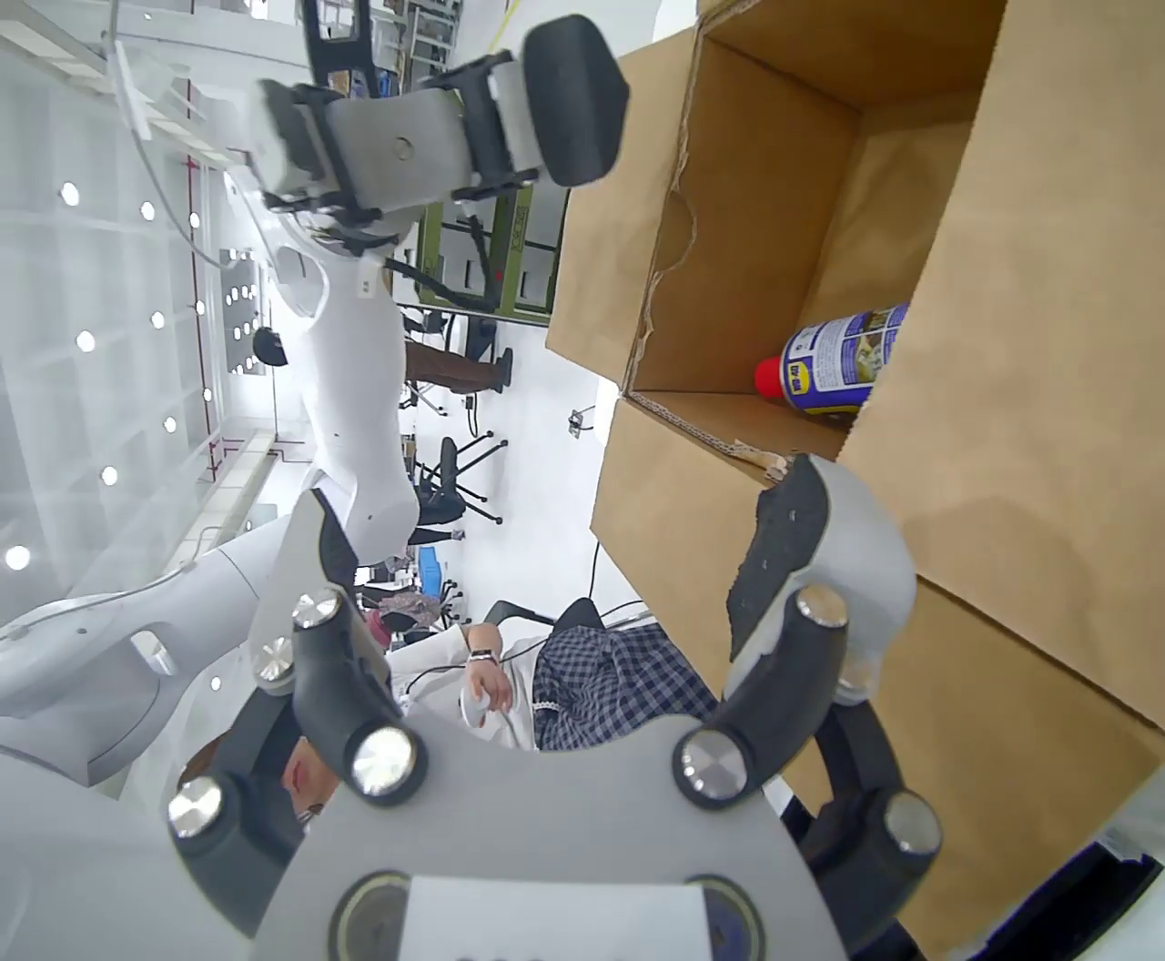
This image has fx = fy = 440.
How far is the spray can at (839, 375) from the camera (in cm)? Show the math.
Physical span ≈ 6.1 cm
Edge pixels: (826, 322), (849, 412)
Apparent span = √((849 − 826)² + (412 − 322)²) = 93 px
Depth = focal length × physical span ÷ apparent span = 440 × 6.1 ÷ 93 = 28.9 cm
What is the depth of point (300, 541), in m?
0.096
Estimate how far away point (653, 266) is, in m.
0.299
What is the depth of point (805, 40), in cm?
22.3
